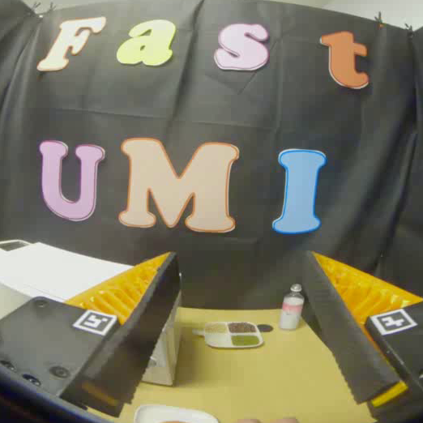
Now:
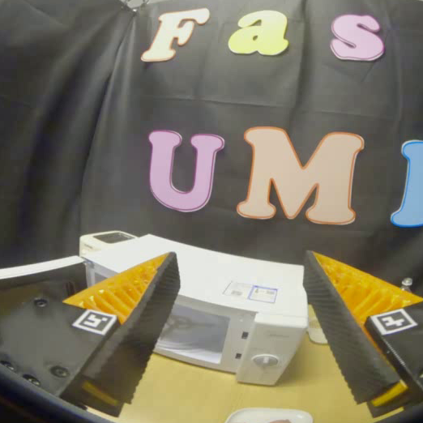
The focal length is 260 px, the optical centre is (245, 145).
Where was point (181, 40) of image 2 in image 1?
[75, 49]
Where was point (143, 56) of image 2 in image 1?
[39, 65]
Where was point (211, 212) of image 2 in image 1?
[97, 221]
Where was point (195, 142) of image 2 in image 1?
[79, 152]
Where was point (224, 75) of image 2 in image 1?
[109, 86]
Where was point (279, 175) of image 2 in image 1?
[155, 185]
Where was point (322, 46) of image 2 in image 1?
[206, 56]
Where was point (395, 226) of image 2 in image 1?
[278, 233]
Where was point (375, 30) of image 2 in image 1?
[262, 39]
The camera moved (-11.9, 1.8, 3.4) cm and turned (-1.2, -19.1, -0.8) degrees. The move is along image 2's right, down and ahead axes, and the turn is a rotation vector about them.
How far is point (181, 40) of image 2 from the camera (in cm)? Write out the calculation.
Same point in image 1: (75, 49)
Lens distortion: too large to triangulate
Estimated depth ≈ 96.3 cm
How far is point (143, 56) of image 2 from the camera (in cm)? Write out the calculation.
Same point in image 1: (39, 65)
Lens distortion: too large to triangulate
Estimated depth ≈ 99.0 cm
